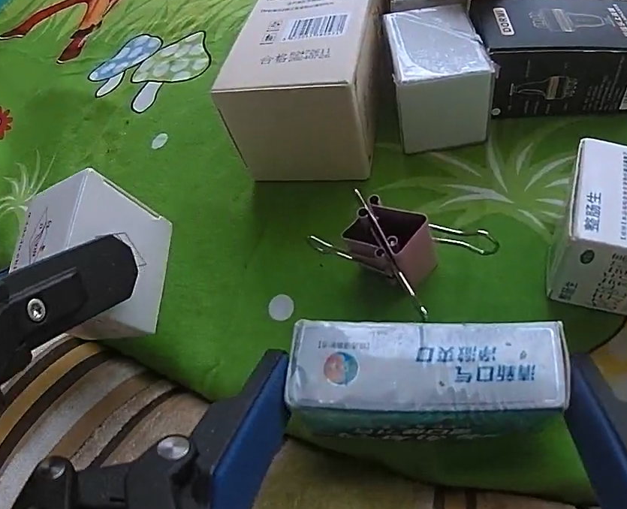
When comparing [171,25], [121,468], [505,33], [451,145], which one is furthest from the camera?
[171,25]

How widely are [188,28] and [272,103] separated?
17.0cm

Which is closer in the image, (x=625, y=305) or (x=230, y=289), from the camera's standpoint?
(x=625, y=305)

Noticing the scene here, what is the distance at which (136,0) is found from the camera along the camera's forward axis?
32.3cm

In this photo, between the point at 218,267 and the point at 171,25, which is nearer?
the point at 218,267

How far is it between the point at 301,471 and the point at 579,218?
10.9 cm

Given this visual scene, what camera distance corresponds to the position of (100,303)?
115 mm

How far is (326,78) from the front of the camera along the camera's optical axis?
0.139m

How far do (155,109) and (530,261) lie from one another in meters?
0.201

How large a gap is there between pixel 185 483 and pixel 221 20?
26.7cm

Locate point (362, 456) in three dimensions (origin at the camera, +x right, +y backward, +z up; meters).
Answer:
(0.012, -0.133, -0.062)

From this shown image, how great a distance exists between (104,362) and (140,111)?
13.6cm

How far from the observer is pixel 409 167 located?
0.177 m

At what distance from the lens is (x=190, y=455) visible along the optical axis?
0.080 m

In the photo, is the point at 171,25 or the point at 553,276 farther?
the point at 171,25

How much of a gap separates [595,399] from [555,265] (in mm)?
53

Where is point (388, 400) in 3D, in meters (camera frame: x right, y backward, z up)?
(0.016, -0.104, -0.034)

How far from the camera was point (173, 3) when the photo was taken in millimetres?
299

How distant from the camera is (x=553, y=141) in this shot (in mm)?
166

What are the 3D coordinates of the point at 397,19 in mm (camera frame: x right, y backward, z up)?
(29, -163, 92)

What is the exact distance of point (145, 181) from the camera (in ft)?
0.683

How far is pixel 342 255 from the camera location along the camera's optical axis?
0.542 ft

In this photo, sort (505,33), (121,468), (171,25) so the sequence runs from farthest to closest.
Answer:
(171,25)
(505,33)
(121,468)
